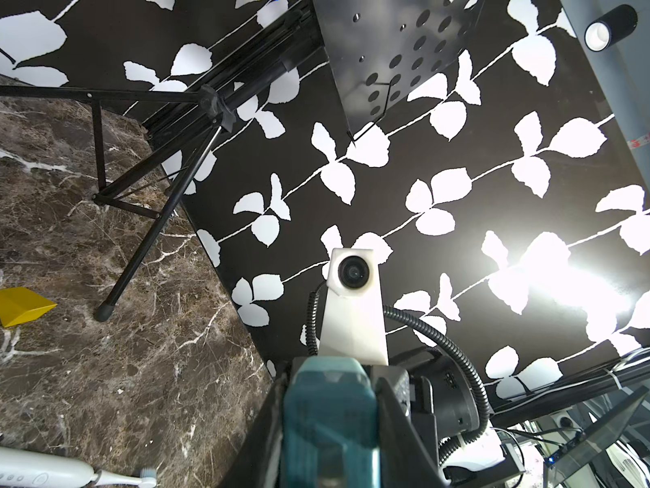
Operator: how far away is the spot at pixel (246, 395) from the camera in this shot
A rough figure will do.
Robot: approx. 59 centimetres
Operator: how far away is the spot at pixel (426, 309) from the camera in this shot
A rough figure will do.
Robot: approx. 68 centimetres
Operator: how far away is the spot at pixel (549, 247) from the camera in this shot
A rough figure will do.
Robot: approx. 62 centimetres
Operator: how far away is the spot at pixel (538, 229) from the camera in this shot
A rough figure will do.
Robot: approx. 61 centimetres
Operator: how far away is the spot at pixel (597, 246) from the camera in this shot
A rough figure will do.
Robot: approx. 60 centimetres
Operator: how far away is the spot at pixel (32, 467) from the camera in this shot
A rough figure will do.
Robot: approx. 26 centimetres
